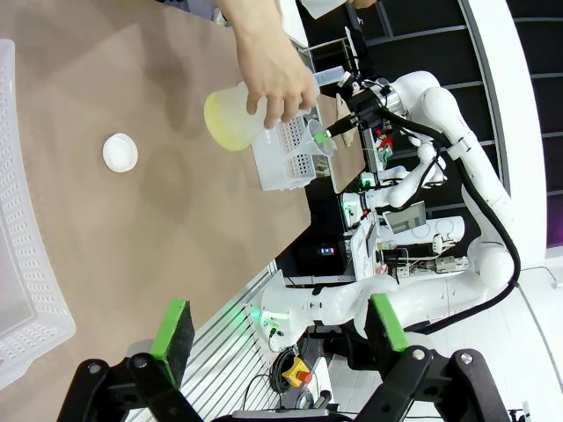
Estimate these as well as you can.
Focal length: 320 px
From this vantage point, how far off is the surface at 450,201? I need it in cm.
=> 452.0 cm.
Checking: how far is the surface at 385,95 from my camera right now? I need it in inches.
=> 28.2 in.
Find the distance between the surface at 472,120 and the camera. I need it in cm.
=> 410.9 cm.
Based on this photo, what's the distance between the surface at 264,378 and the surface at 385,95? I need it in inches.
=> 34.4 in.
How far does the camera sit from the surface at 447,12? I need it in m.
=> 3.640 m.
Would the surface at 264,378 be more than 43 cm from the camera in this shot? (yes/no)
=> Yes.
